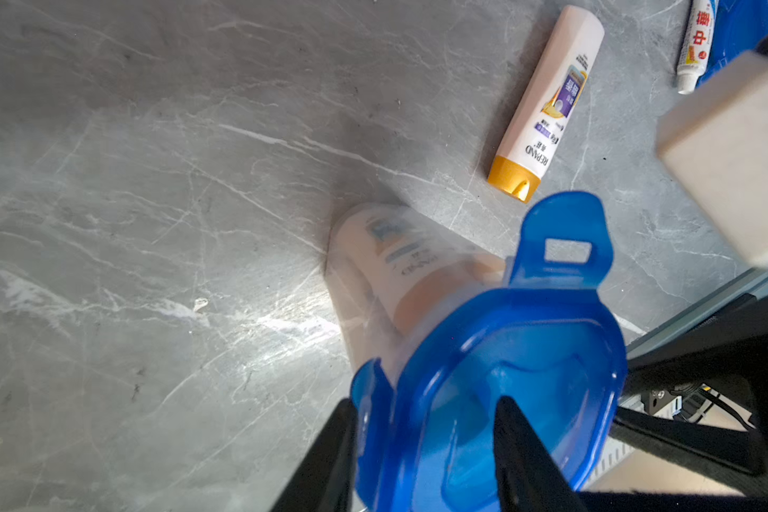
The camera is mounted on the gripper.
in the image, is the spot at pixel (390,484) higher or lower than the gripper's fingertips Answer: lower
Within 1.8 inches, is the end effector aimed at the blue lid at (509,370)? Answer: yes
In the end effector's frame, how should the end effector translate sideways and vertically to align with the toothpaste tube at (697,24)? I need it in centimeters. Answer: 22.1 centimeters right; 8.8 centimeters up
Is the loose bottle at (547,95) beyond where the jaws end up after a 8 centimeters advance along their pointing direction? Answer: yes
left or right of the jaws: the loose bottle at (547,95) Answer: right
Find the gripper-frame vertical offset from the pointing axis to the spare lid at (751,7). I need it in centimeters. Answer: 10.0 centimeters up
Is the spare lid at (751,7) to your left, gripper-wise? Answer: no
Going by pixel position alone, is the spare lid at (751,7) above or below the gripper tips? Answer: above
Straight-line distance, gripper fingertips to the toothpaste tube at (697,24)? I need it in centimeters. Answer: 35.5 centimeters
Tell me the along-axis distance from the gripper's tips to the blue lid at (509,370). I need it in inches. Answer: 0.3 inches
